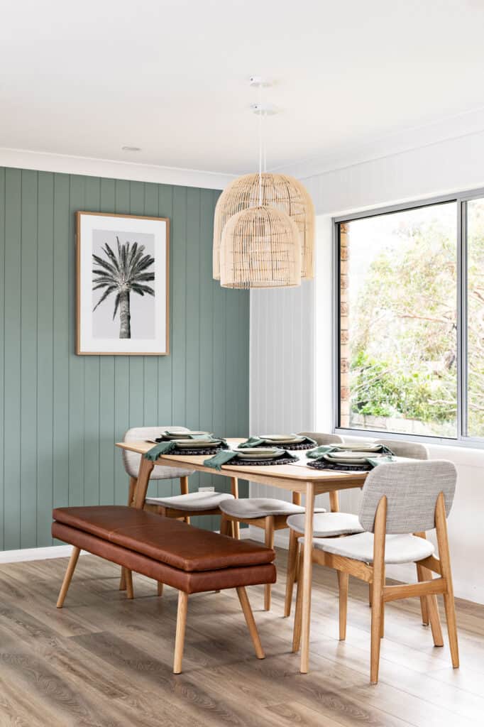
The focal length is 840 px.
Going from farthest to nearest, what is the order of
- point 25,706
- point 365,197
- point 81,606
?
point 365,197 > point 81,606 > point 25,706

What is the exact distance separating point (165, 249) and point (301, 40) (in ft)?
8.28

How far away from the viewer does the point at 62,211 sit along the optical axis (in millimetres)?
5324

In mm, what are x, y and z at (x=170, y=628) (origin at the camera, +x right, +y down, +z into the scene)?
(-331, 1229, 3879)

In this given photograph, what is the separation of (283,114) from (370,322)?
5.10ft

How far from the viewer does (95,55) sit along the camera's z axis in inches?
136

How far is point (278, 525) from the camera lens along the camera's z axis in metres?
4.18

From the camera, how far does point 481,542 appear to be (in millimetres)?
4383

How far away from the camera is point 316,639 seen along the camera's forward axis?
3.74 meters

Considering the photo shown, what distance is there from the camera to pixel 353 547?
3369mm

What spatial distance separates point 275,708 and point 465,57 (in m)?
2.67

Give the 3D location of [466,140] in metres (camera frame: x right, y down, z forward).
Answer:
(1.17, -1.17, 4.37)

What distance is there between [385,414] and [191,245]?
179 centimetres

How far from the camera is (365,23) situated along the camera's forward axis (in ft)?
10.3

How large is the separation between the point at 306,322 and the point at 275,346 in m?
0.37

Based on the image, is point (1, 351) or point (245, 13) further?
point (1, 351)

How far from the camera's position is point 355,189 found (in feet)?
16.9

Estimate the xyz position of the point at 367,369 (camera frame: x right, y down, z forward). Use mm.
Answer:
(802, 38, 5328)

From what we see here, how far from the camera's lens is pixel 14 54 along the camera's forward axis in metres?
3.44

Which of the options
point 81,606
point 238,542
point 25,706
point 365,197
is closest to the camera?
point 25,706

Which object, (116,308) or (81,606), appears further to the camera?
(116,308)

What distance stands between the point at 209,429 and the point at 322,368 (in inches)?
37.5

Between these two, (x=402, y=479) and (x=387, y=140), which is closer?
(x=402, y=479)
